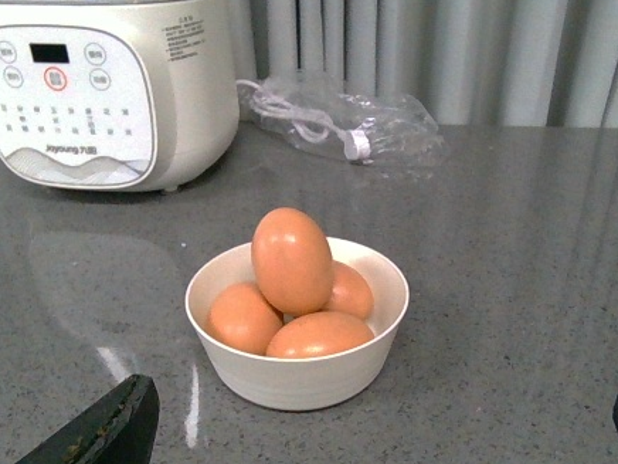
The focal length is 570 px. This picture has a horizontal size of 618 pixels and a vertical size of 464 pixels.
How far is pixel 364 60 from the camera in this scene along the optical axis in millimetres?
702

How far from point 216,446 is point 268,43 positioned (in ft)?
1.83

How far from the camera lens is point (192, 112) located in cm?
50.0

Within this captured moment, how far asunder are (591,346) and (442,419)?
0.378 feet

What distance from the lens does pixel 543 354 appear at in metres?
0.32

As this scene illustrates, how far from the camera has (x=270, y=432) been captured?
0.902ft

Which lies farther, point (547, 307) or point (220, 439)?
point (547, 307)

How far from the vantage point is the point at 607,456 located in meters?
0.25

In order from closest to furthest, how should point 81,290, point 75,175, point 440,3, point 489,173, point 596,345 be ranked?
point 596,345, point 81,290, point 75,175, point 489,173, point 440,3

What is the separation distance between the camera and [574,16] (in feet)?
2.21

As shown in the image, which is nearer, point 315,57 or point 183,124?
point 183,124

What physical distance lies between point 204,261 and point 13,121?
211 millimetres

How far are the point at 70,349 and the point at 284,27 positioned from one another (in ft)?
1.60

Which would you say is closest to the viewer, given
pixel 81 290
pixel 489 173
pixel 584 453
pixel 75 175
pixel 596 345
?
pixel 584 453

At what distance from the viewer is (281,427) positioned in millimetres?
277

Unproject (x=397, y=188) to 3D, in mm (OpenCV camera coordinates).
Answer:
(87, -42, 550)

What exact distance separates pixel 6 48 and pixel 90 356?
27.3 cm

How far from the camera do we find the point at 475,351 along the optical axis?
0.33 metres

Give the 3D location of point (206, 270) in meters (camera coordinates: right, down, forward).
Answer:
(-0.058, 0.022, 0.321)

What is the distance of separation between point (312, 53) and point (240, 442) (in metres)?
0.54

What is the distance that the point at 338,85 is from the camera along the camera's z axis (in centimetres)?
68.3

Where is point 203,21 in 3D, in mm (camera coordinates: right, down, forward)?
(-89, -178, 492)

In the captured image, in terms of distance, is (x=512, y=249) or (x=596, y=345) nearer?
(x=596, y=345)
